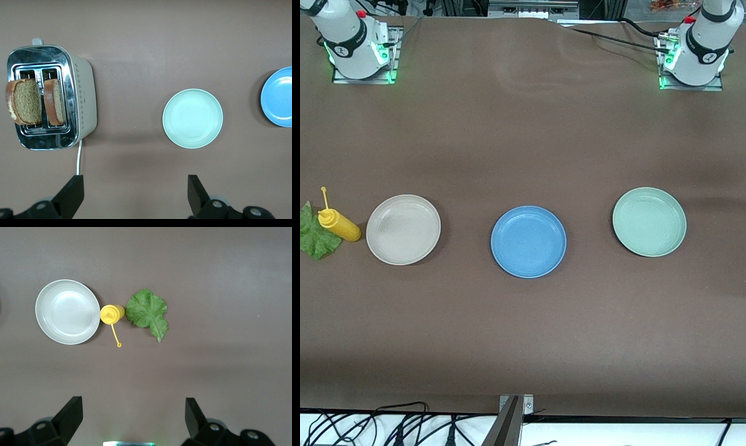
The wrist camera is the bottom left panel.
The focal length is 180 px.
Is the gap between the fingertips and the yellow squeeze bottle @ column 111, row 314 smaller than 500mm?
yep

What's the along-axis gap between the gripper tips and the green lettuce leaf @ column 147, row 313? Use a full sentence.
To be level with the green lettuce leaf @ column 147, row 313, the gripper must still advance 40.2cm.

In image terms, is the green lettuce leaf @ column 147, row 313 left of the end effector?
nope

